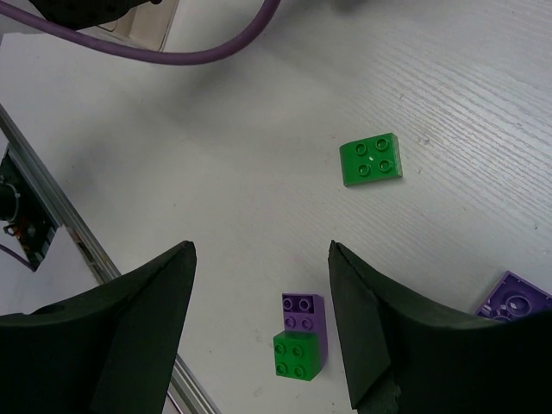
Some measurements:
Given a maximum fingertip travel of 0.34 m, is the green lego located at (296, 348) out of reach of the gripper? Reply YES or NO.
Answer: NO
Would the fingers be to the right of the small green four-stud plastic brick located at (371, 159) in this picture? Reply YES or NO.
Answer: NO
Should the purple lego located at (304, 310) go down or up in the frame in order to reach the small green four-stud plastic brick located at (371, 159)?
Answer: up
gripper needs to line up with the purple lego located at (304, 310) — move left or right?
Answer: right
